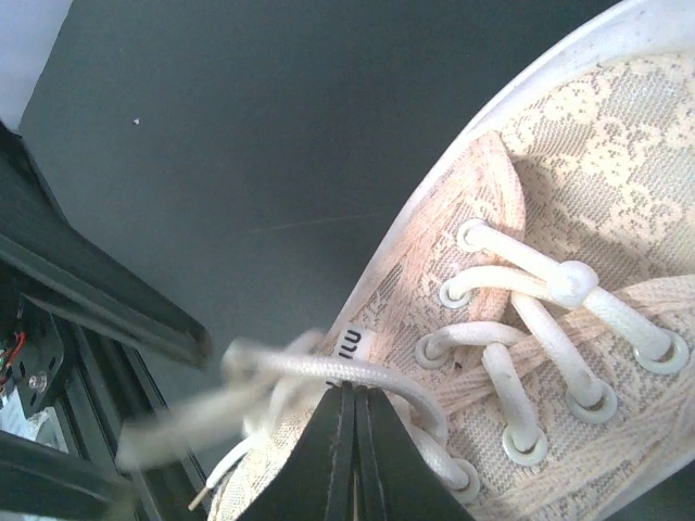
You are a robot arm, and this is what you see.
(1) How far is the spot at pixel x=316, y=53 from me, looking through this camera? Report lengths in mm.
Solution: Approximately 222 mm
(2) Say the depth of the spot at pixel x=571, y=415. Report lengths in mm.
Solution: Approximately 84 mm
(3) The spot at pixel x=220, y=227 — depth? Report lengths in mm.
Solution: Approximately 241 mm
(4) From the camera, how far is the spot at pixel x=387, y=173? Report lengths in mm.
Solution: Approximately 184 mm
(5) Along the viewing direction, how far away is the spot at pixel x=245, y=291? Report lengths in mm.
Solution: Approximately 220 mm
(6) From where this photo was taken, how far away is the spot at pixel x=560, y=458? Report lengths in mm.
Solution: Approximately 83 mm
